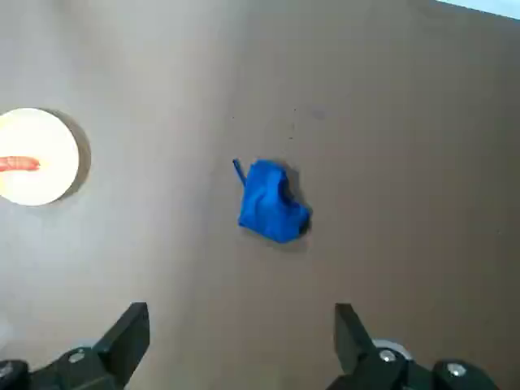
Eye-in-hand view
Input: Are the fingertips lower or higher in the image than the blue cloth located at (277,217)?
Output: Lower.
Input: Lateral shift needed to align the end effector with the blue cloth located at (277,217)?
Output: 1.5 in right.
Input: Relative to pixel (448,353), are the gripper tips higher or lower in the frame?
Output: Higher.
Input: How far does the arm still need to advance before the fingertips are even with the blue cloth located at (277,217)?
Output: 17.0 in.
